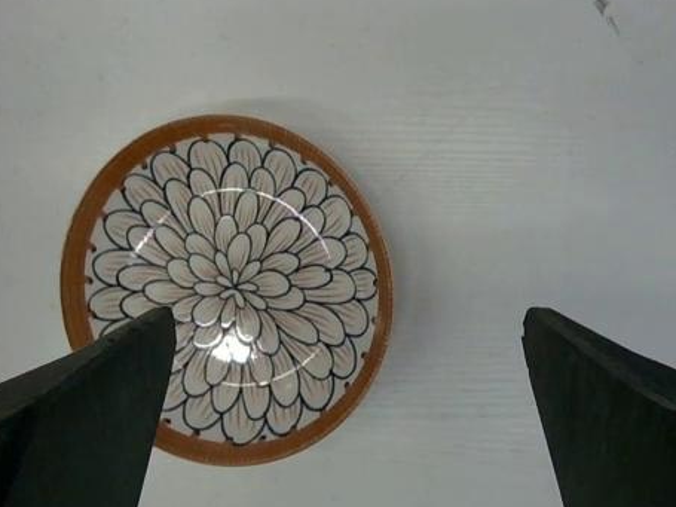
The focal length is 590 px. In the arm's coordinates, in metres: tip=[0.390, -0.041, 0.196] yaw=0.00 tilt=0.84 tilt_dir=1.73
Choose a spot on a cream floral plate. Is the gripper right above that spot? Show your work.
Cream floral plate: pixel (222, 220)
Spot straight below the gripper: (408, 266)
Gap right in the picture: about -0.109 m
Gap up in the picture: about 0.028 m
Picture right, in the arm's axes = (cos(yaw), sin(yaw)) = (cos(0.00), sin(0.00)) = (1.000, 0.000)
Picture up, in the arm's axes = (-sin(yaw), cos(yaw)) = (0.000, 1.000)
Move = gap right * picture right + gap up * picture up = -0.109 * (1.000, 0.000) + 0.028 * (0.000, 1.000) = (-0.109, 0.028) m
Goal = tip + move = (0.390, -0.041) + (-0.109, 0.028) = (0.281, -0.013) m
Length of the move = sqrt((-0.109)^2 + 0.028^2) = 0.113 m
Lined up (within 0.02 m)? 0.113 >= 0.02, so no
